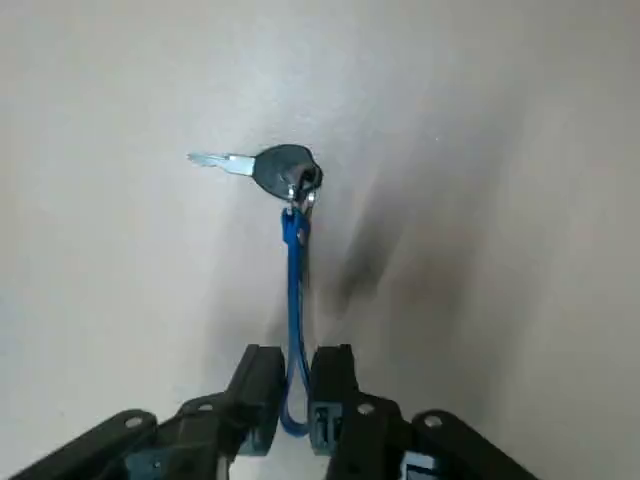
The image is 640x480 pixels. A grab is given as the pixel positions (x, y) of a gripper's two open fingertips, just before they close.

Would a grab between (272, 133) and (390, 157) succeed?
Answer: No

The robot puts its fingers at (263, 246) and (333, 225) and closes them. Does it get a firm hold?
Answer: Yes

